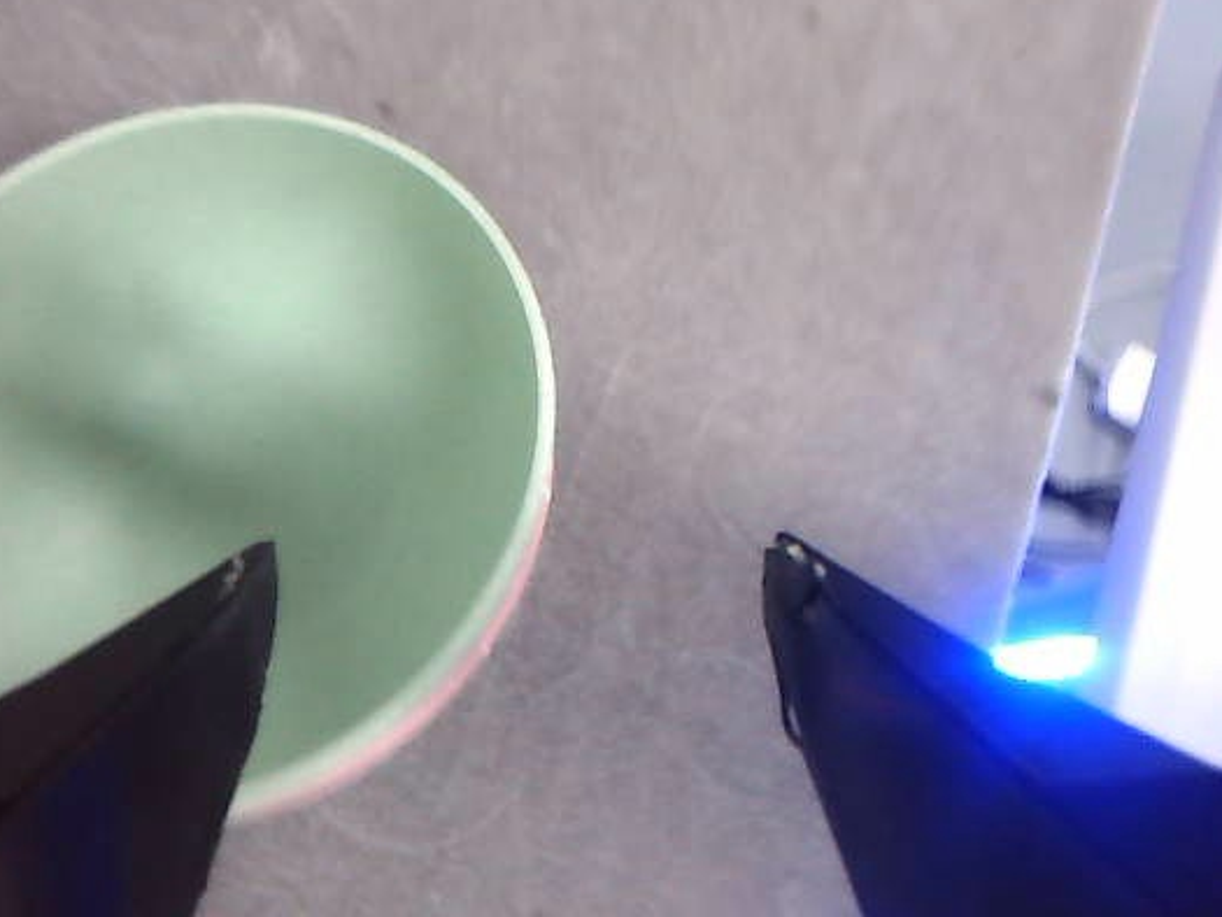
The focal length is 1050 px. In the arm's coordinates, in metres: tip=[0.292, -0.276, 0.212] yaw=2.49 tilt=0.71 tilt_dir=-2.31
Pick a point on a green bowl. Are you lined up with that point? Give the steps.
Green bowl: pixel (180, 441)
Where the gripper would land if it went straight down: (477, 670)
Gap right in the image: about -0.082 m
Gap up in the image: about 0.058 m
Image right, in the arm's axes = (cos(yaw), sin(yaw)) = (cos(2.49), sin(2.49)) = (-0.795, 0.606)
Image up, in the arm's axes = (-sin(yaw), cos(yaw)) = (-0.606, -0.795)
Move = gap right * image right + gap up * image up = -0.082 * (-0.795, 0.606) + 0.058 * (-0.606, -0.795) = (0.030, -0.096) m
New position = tip + move = (0.292, -0.276) + (0.030, -0.096) = (0.322, -0.372) m
Distance to move = sqrt(0.030^2 + (-0.096)^2) = 0.101 m
Lined up (within 0.02 m)? 0.101 >= 0.02, so no
